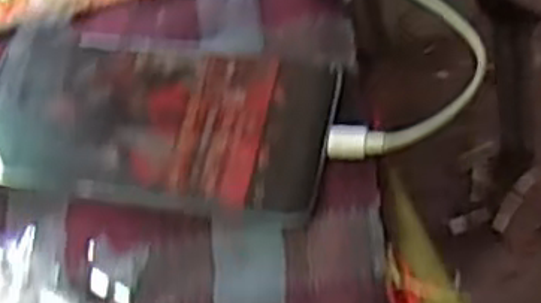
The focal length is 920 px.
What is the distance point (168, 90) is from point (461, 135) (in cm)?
84.1

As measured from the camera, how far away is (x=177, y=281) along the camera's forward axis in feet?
1.224

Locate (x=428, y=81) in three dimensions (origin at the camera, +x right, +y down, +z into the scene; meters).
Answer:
(0.206, -0.092, 1.198)

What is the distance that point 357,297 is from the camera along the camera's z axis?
352mm

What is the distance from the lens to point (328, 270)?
361 mm

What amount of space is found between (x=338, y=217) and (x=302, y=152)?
0.107ft

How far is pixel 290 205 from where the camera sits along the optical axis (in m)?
0.376

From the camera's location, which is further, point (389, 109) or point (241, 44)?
point (389, 109)

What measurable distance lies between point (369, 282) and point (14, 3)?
237 millimetres

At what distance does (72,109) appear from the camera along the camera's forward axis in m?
0.417

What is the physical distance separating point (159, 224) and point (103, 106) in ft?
0.210

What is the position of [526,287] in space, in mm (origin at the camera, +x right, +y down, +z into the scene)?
(315, 168, 1124)

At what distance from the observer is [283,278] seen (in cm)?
36.4

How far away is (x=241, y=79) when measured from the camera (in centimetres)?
39.8

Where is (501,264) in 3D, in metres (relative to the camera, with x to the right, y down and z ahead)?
(0.286, 0.141, 1.133)

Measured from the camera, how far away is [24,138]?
411 millimetres

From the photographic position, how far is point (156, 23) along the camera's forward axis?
17.02 inches

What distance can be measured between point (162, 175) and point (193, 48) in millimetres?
61

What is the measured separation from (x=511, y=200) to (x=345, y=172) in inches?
32.49

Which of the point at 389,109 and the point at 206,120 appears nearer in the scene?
the point at 206,120

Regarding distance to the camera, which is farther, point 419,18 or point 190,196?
point 419,18

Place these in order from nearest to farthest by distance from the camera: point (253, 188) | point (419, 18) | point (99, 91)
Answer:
1. point (253, 188)
2. point (99, 91)
3. point (419, 18)

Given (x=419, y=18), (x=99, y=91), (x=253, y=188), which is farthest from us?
(x=419, y=18)
